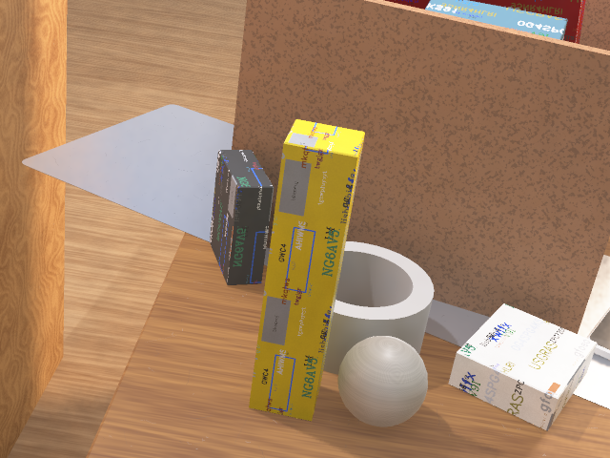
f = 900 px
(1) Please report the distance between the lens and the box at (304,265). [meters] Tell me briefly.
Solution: It's 0.518 metres away.
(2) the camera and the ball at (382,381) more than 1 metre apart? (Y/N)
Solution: N
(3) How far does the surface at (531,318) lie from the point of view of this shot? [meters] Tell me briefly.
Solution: It's roughly 0.659 metres from the lens.
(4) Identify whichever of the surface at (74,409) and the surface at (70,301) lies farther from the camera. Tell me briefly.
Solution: The surface at (70,301), by depth.
